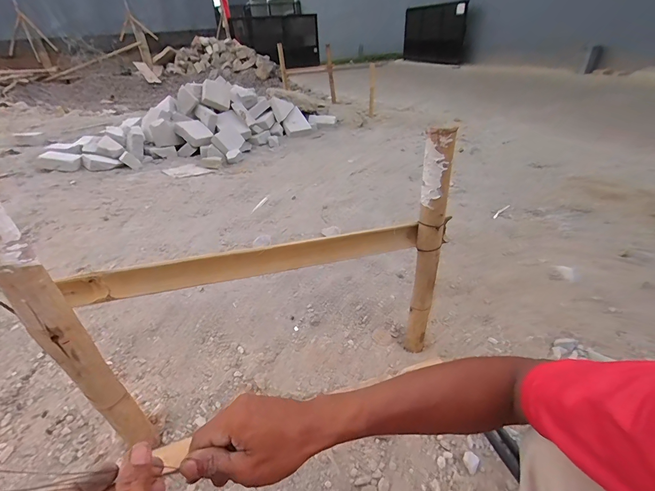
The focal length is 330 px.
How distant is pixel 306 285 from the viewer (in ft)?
3.433

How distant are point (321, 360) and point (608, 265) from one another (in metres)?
1.015

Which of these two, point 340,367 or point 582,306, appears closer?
point 340,367

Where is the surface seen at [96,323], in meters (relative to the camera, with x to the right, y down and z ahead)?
(-0.654, 0.220, 0.924)

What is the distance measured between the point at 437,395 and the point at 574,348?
2.408 ft

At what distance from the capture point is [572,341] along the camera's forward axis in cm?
85.4

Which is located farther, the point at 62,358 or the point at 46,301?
the point at 62,358

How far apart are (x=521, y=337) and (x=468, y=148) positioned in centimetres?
175.1

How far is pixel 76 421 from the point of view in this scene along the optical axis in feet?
2.283

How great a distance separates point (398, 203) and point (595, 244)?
77.0 centimetres

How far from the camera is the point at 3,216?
0.366 m

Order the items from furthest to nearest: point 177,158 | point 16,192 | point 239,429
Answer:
1. point 177,158
2. point 16,192
3. point 239,429

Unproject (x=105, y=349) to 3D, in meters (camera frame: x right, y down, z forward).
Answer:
(-0.572, 0.269, 0.842)

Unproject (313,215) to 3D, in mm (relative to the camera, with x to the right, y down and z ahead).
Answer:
(-63, -139, 1508)

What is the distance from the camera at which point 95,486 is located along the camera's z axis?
25.2 centimetres

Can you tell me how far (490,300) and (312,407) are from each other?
2.726ft

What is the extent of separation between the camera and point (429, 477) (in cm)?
60.0

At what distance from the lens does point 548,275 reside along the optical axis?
3.479 feet

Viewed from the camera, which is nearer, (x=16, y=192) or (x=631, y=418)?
(x=631, y=418)

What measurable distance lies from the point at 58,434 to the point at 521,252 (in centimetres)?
139.1

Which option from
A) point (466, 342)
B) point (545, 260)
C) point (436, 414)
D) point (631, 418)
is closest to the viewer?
point (631, 418)

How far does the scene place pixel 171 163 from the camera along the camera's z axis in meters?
2.601

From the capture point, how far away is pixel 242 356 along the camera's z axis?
807mm
